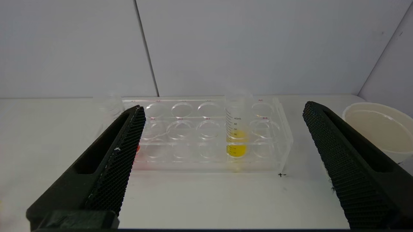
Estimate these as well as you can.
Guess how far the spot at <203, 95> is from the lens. around 16.7 inches
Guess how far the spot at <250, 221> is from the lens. around 9.9 inches
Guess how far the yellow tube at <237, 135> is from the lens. around 9.8 inches
